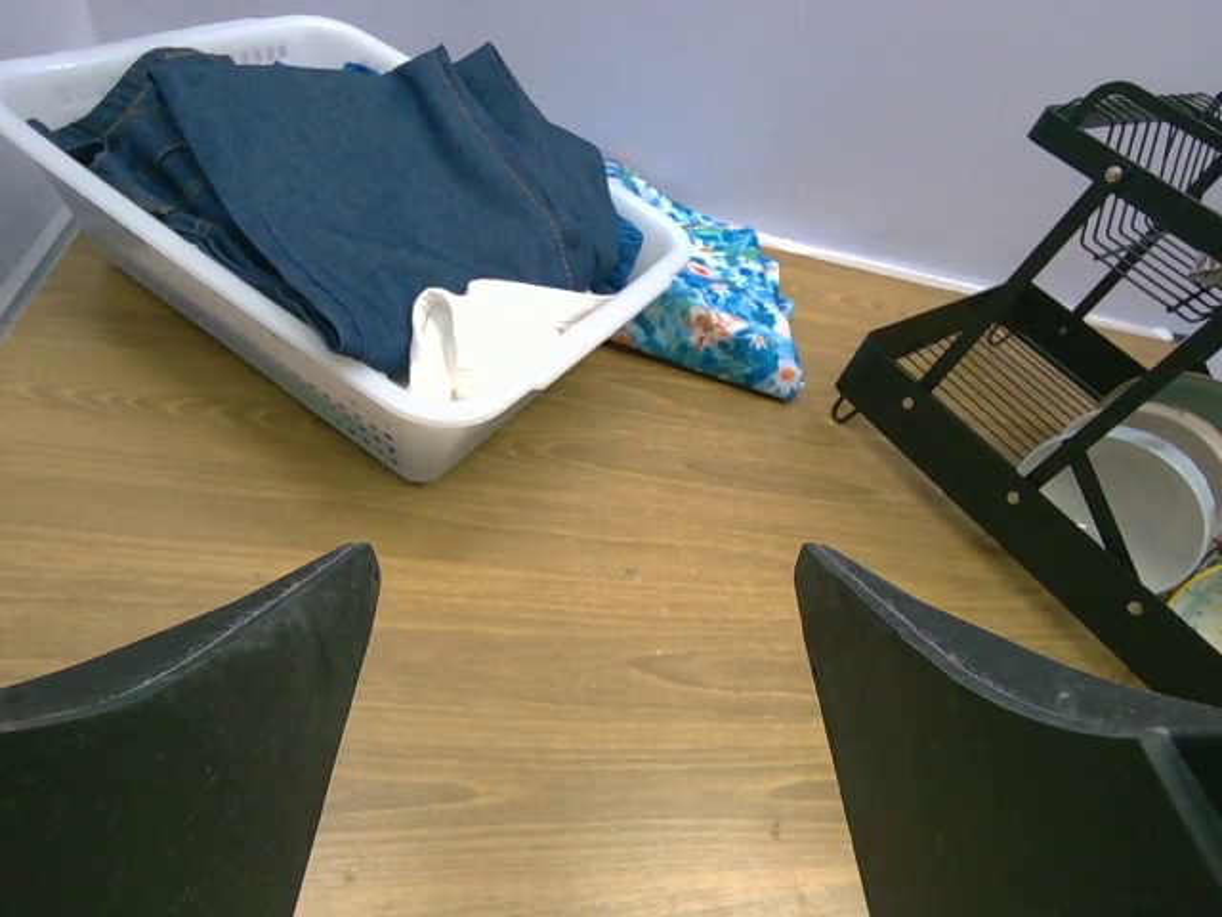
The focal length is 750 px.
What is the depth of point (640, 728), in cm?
37.8
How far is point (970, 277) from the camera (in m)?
0.827
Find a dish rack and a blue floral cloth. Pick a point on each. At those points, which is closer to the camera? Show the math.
Dish rack: pixel (982, 377), depth ~ 69.3 cm
Blue floral cloth: pixel (718, 323), depth ~ 54.0 cm
Depths: 54.0 < 69.3
Closer: blue floral cloth
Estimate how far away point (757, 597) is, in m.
0.453
